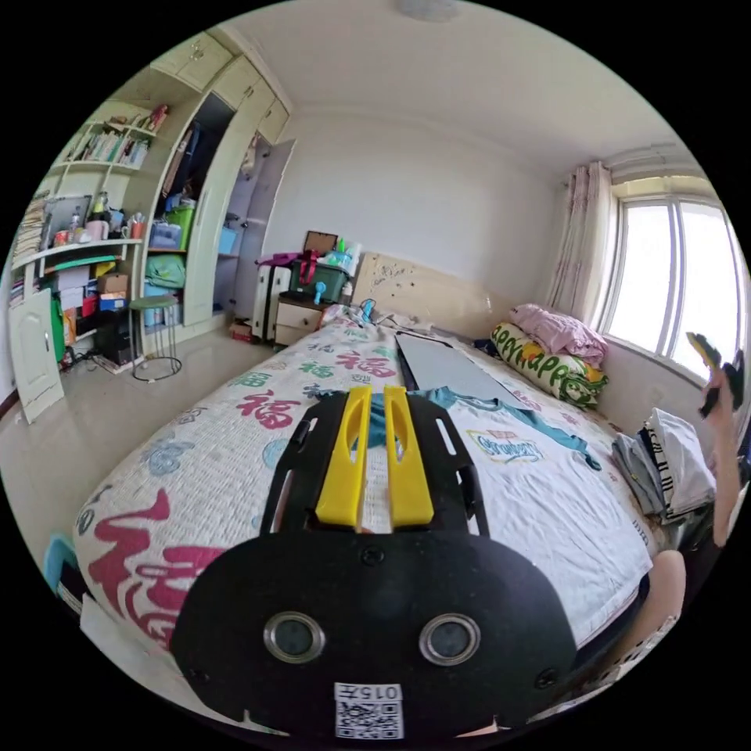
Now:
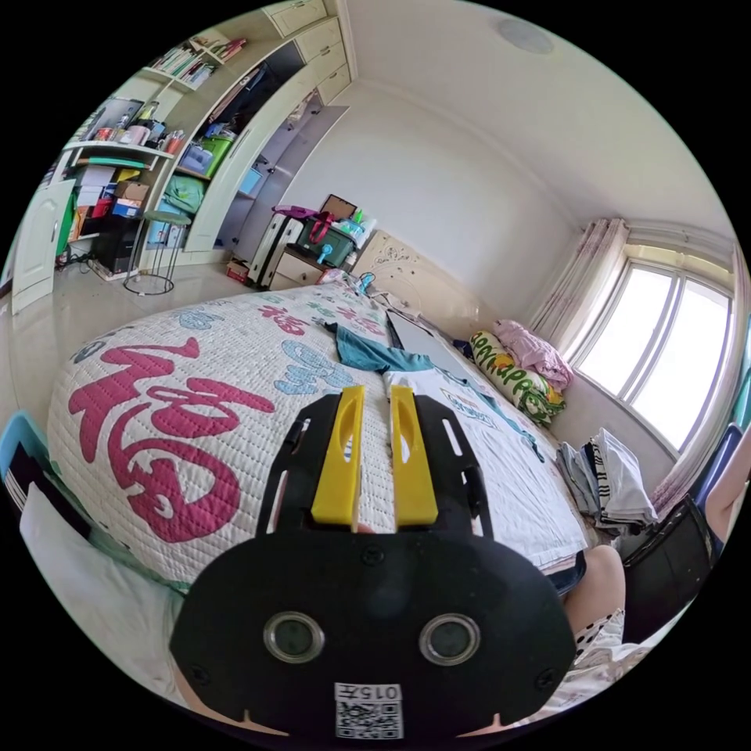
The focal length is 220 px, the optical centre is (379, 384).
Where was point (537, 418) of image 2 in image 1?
[582, 403]
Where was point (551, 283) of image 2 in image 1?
[554, 251]
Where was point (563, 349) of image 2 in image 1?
[588, 319]
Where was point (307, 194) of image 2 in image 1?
[286, 238]
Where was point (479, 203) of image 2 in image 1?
[456, 192]
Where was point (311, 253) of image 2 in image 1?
[306, 295]
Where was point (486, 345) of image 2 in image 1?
[508, 338]
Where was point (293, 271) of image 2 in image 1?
[293, 318]
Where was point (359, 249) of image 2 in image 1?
[352, 277]
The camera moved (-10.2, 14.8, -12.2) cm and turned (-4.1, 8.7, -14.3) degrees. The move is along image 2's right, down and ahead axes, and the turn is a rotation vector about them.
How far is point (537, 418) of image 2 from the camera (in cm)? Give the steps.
In image 1: (582, 403)
Lens distortion: too large to triangulate
Estimated depth ~ 213.0 cm
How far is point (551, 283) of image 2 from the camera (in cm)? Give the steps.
In image 1: (554, 251)
Lens distortion: too large to triangulate
Estimated depth ~ 288.9 cm
